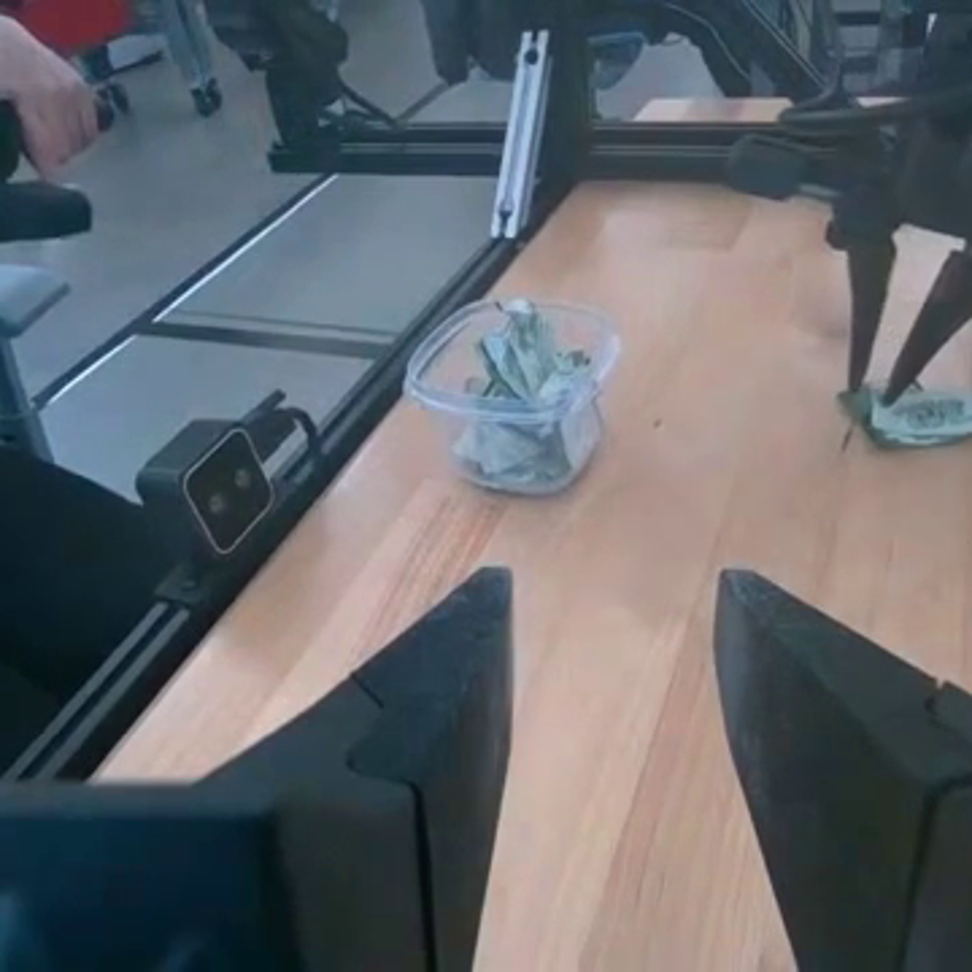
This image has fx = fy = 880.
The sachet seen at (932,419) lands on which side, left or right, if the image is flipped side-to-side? left
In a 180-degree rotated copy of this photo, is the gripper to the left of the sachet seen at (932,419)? no
